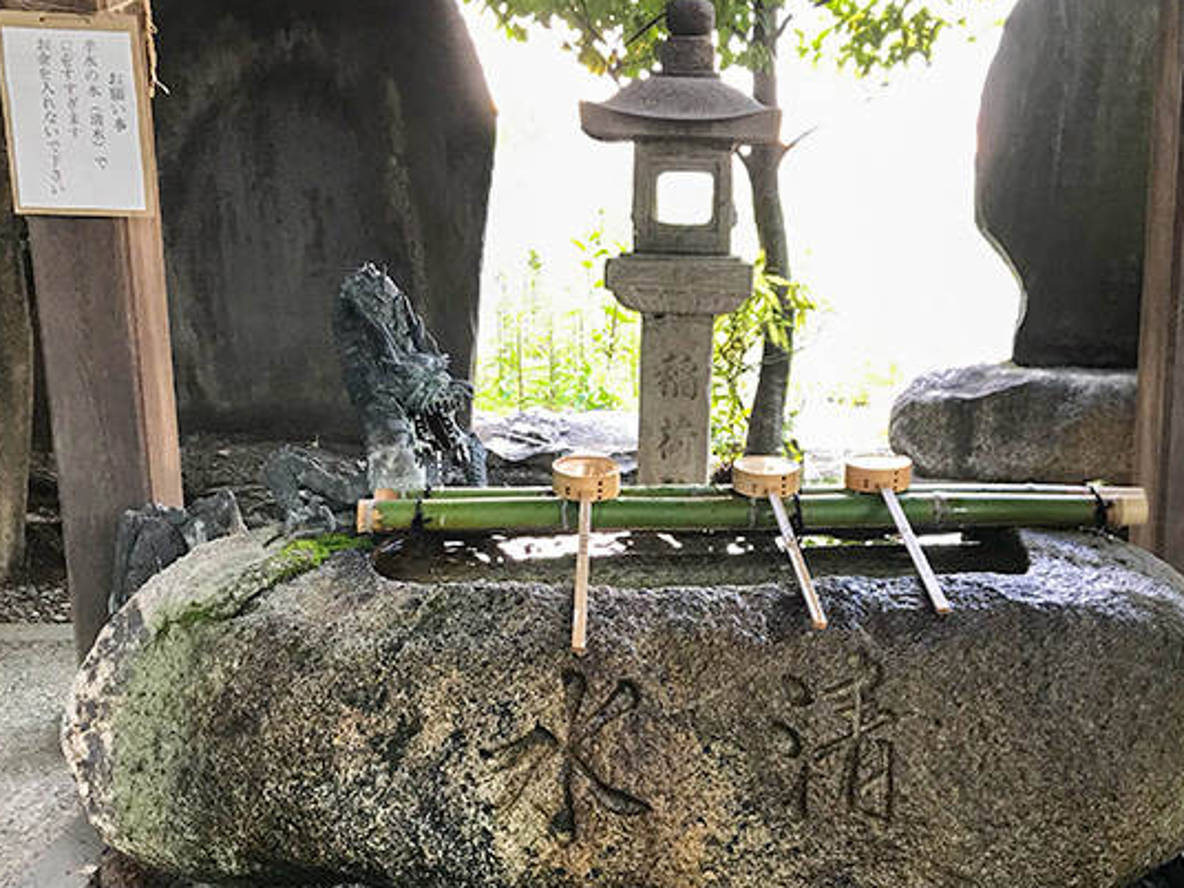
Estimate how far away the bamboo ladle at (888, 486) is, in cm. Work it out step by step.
Endpoints: (893, 455), (937, 613)
Physical size: about 34.7 cm
Apparent size = sqrt((937 - 893)^2 + (613 - 455)^2) = 164 px
Focal length: about 1370 px
Depth = focal length * physical size / apparent size = 1370 * 34.7 / 164 = 289.9 cm
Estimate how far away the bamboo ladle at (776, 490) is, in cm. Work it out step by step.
Endpoints: (784, 457), (814, 628)
Physical size: about 36.0 cm
Apparent size = sqrt((814 - 784)^2 + (628 - 457)^2) = 174 px
Depth = focal length * physical size / apparent size = 1370 * 36.0 / 174 = 283.4 cm
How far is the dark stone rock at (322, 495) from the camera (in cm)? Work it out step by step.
Endpoints: (263, 482), (369, 482)
Physical size: about 22.9 cm
Apparent size = 369 - 263 = 106 px
Depth = focal length * physical size / apparent size = 1370 * 22.9 / 106 = 296.0 cm
